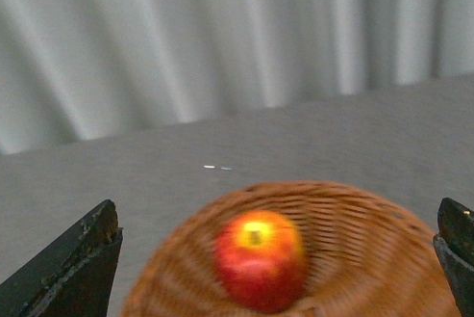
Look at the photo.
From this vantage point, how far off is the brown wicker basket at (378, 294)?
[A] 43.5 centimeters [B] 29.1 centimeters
B
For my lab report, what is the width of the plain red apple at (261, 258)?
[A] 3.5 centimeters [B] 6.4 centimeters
B
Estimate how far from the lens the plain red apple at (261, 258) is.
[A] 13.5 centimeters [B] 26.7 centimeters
B
